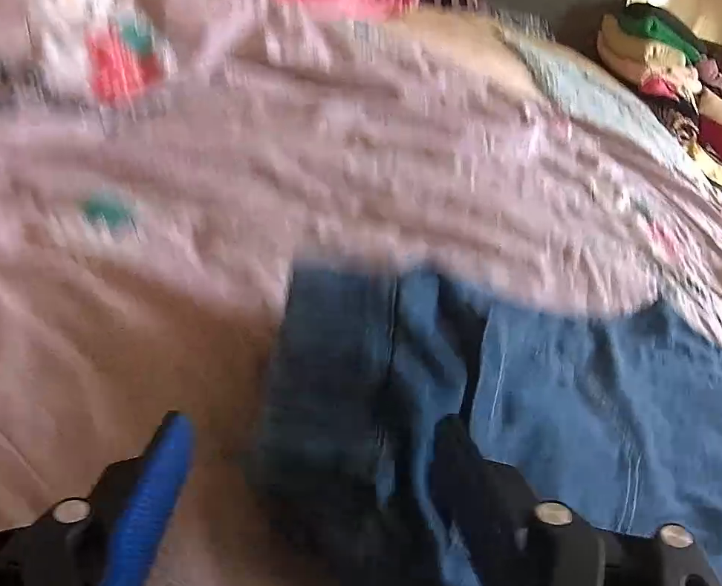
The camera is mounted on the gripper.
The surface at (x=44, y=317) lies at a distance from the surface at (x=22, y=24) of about 0.242 metres.
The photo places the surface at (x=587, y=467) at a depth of 0.176 metres.
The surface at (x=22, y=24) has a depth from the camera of 0.217 metres.
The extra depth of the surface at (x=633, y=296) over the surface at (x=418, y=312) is 0.157 metres.
